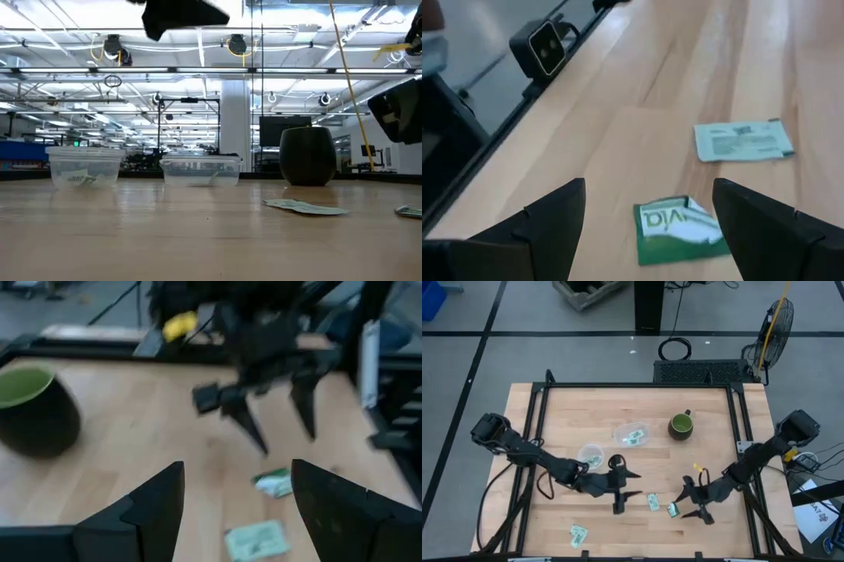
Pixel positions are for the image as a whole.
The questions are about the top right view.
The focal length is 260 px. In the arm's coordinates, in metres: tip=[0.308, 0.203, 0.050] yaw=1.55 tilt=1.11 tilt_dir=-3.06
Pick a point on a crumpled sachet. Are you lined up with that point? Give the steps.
Crumpled sachet: pixel (680, 230)
Where the gripper would land if it went straight down: (661, 239)
Offset right in the picture ≈ 0.011 m
Offset up in the picture ≈ 0.004 m
Picture right, in the arm's axes = (cos(yaw), sin(yaw)) = (cos(1.55), sin(1.55)) = (0.021, 1.000)
Picture up, in the arm's axes = (-sin(yaw), cos(yaw)) = (-1.000, 0.021)
Move = offset right · picture right + offset up · picture up = 0.011 · (0.021, 1.000) + 0.004 · (-1.000, 0.021) = (-0.004, 0.011) m
Goal = tip + move = (0.308, 0.203) + (-0.004, 0.011) = (0.304, 0.214) m
Distance to move = √((-0.004)² + 0.011²) = 0.012 m
Lined up (within 0.02 m)? 0.012 < 0.02, so yes
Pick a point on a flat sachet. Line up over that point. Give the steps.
Flat sachet: pixel (742, 139)
Where the gripper would land if it went straight down: (661, 239)
Offset right in the picture ≈ 0.065 m
Offset up in the picture ≈ 0.067 m
Picture right, in the arm's axes = (cos(yaw), sin(yaw)) = (cos(1.55), sin(1.55)) = (0.021, 1.000)
Picture up, in the arm's axes = (-sin(yaw), cos(yaw)) = (-1.000, 0.021)
Move = offset right · picture right + offset up · picture up = 0.065 · (0.021, 1.000) + 0.067 · (-1.000, 0.021) = (-0.066, 0.066) m
Goal = tip + move = (0.308, 0.203) + (-0.066, 0.066) = (0.242, 0.269) m
Distance to move = √((-0.066)² + 0.066²) = 0.093 m
Lined up before the move (within 0.02 m)? 0.093 ≥ 0.02, so no
